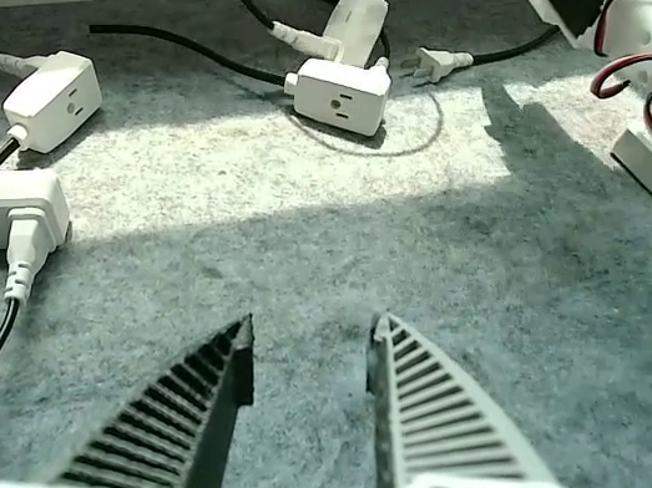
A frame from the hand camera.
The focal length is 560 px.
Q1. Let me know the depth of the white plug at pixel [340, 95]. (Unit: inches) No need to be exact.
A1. 12

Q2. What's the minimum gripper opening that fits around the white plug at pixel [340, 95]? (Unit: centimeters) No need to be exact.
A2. 3

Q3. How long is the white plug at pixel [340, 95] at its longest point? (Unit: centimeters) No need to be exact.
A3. 5

